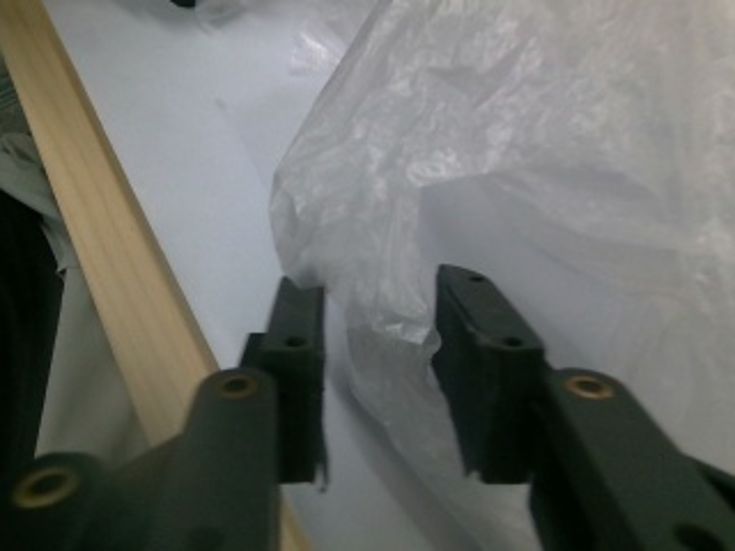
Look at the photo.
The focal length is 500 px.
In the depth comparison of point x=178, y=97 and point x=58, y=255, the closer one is point x=178, y=97.
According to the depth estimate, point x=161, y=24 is 20.0 cm from the camera.
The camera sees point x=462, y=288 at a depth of 9.9 cm.
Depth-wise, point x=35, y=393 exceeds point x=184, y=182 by 4.0 cm.
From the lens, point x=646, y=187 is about 17.1 cm away.
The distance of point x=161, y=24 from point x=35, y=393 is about 16.7 cm.
